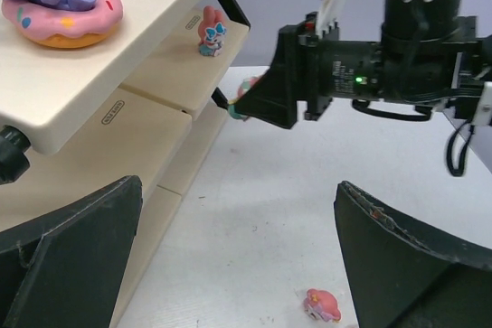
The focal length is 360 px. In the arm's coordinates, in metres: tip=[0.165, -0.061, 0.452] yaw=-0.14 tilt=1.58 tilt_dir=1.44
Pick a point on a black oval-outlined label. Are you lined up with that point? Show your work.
Black oval-outlined label: pixel (118, 105)
Spot straight below the gripper: below the picture
Gap right in the picture ≈ -0.118 m
Gap up in the picture ≈ 0.238 m
Picture right, in the arm's axes = (cos(yaw), sin(yaw)) = (cos(-0.14), sin(-0.14)) = (0.990, -0.140)
Picture up, in the arm's axes = (-sin(yaw), cos(yaw)) = (0.140, 0.990)
Move = gap right × picture right + gap up × picture up = -0.118 × (0.990, -0.140) + 0.238 × (0.140, 0.990) = (-0.083, 0.252) m
New position = tip + move = (0.165, -0.061) + (-0.083, 0.252) = (0.082, 0.191) m
Length of the move = √((-0.083)² + 0.252²) = 0.265 m
Lined up (within 0.02 m)? 0.265 ≥ 0.02, so no
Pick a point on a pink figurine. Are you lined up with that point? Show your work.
Pink figurine: pixel (319, 304)
Spot straight below the gripper: below the picture
Gap right in the picture ≈ 0.197 m
Gap up in the picture ≈ 0.073 m
Picture right, in the arm's axes = (cos(yaw), sin(yaw)) = (cos(-0.14), sin(-0.14)) = (0.990, -0.140)
Picture up, in the arm's axes = (-sin(yaw), cos(yaw)) = (0.140, 0.990)
Move = gap right × picture right + gap up × picture up = 0.197 × (0.990, -0.140) + 0.073 × (0.140, 0.990) = (0.205, 0.045) m
New position = tip + move = (0.165, -0.061) + (0.205, 0.045) = (0.370, -0.016) m
Length of the move = √(0.205² + 0.045²) = 0.210 m
Lined up (within 0.02 m)? 0.210 ≥ 0.02, so no
